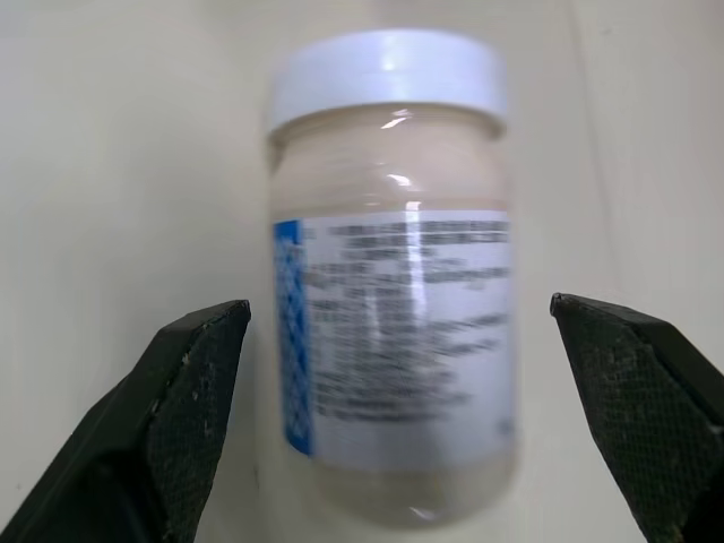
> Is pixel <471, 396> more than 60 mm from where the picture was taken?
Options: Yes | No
Yes
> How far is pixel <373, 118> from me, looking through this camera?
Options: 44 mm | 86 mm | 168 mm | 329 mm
86 mm
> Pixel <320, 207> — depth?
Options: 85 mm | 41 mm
85 mm
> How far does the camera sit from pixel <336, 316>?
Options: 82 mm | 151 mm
82 mm
